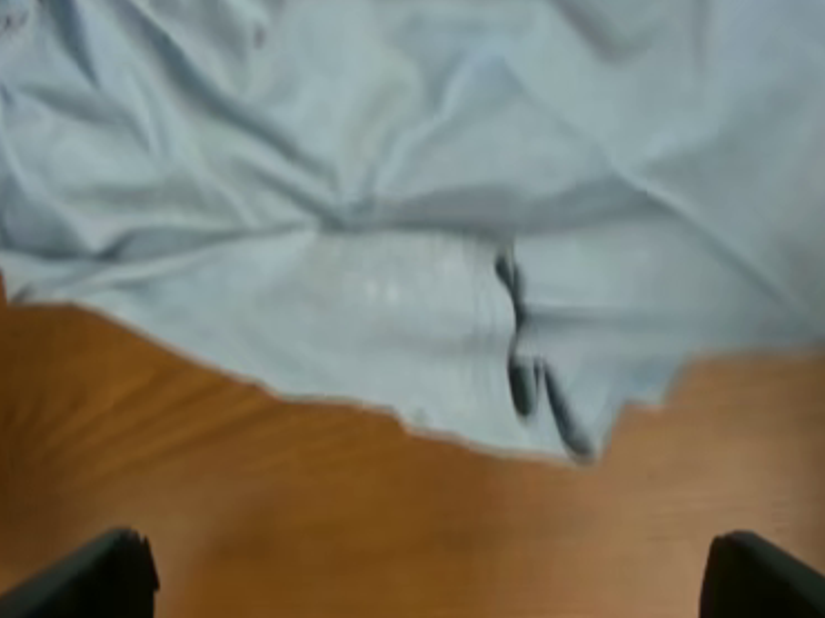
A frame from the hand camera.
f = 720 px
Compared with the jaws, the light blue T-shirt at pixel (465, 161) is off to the right.
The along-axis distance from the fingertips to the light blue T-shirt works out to 22.8 centimetres.
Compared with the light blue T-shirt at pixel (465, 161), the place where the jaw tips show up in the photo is lower.
